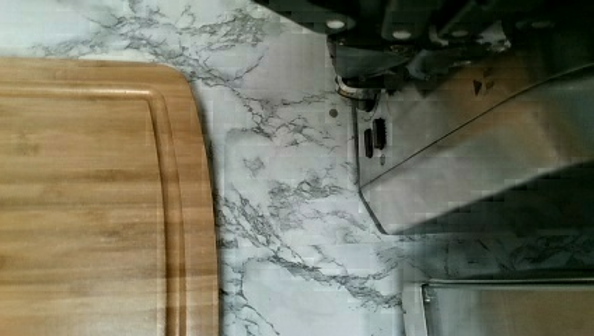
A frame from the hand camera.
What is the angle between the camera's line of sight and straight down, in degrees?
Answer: 17
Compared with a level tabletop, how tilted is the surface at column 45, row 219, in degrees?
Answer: 0
